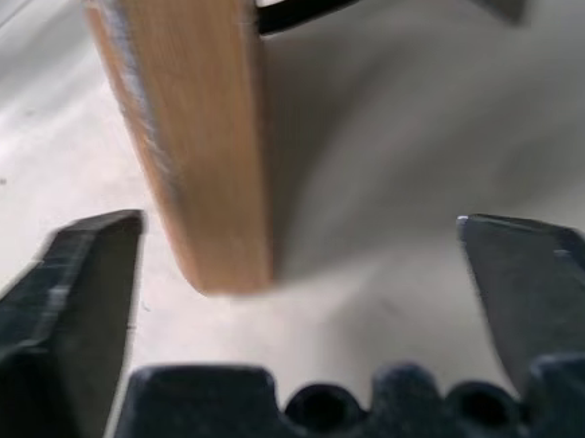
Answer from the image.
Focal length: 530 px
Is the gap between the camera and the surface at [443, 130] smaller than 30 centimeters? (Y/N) Y
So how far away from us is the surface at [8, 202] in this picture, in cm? roughly 22.6 centimeters
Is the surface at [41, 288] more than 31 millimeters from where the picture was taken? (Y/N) Y
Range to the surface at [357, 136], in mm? roughly 154 millimeters
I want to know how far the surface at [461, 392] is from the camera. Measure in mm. roughly 61 millimeters
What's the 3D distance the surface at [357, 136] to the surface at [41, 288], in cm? roughly 10.6 centimeters
